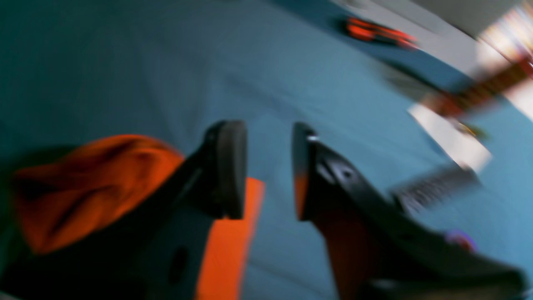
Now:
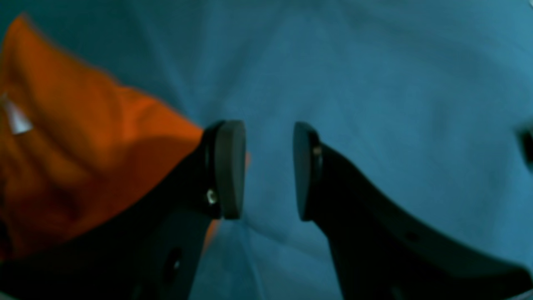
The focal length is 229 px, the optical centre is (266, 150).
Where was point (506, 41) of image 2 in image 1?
[382, 144]
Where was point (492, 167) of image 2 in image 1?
hidden
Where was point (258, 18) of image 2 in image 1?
[245, 112]
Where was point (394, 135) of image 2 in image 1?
hidden
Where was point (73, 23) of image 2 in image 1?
[111, 93]
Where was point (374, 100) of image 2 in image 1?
hidden
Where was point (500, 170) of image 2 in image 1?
hidden
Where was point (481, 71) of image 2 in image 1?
[370, 159]
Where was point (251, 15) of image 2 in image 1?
[241, 109]
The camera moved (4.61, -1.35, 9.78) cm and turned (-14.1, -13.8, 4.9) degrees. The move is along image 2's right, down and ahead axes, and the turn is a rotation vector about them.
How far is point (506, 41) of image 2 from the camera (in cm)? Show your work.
In image 1: (382, 144)
Lens distortion: too large to triangulate
Depth ≈ 20.4 cm
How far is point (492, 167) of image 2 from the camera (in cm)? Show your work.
In image 1: hidden, so can't triangulate
Depth ≈ 19.4 cm
